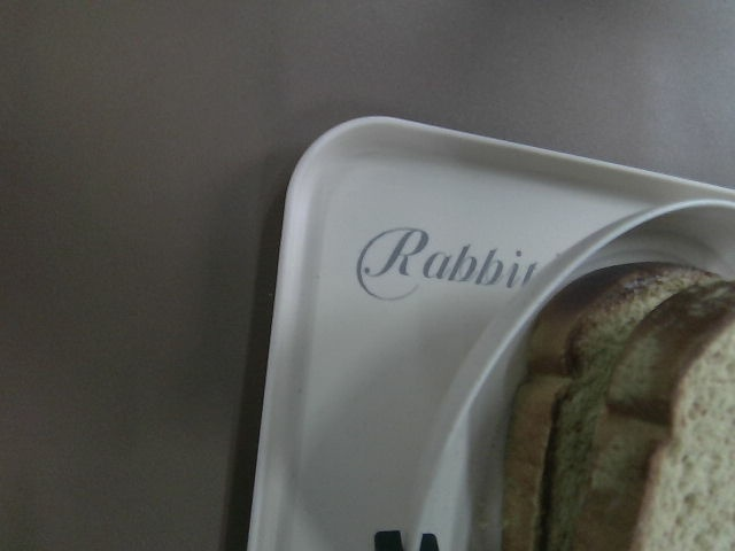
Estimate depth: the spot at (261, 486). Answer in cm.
Estimated at 17.8 cm.
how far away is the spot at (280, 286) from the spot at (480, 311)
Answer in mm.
Around 79 mm.
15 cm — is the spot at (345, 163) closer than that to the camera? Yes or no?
No.
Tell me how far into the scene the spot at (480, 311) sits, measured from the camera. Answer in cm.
Roughly 21.0 cm.
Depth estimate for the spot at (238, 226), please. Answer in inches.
That's 7.3 in.
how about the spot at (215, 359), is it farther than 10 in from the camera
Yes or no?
No.
